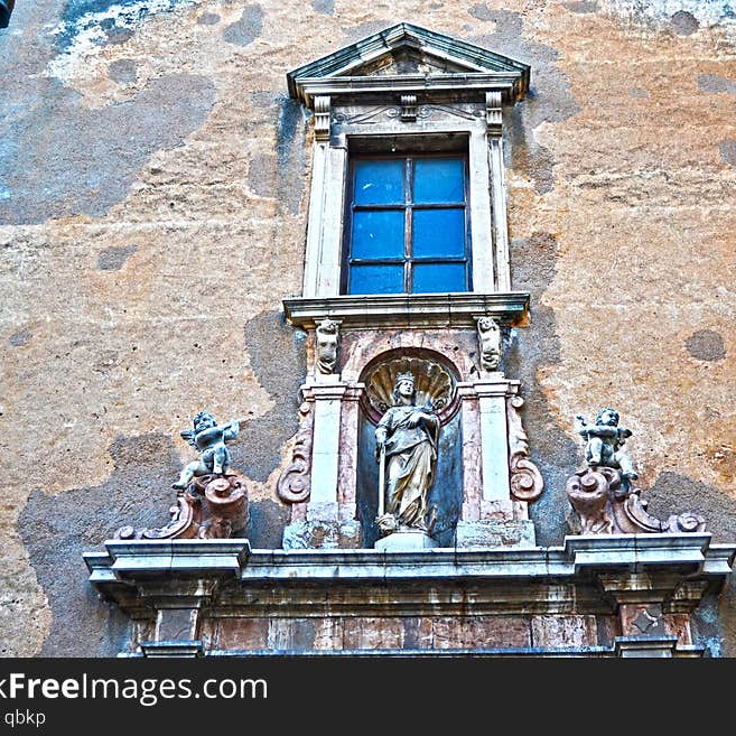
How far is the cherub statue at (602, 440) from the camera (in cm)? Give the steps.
Endpoints: (576, 415), (637, 479)
True size ≈ 42.0 cm
Size in pixels = √((637 - 576)² + (479 - 415)²) = 88 px
Focal length ≈ 1430 px
Distance from the camera = focal length × true size / size in pixels = 1430 × 42.0 / 88 = 682.5 cm
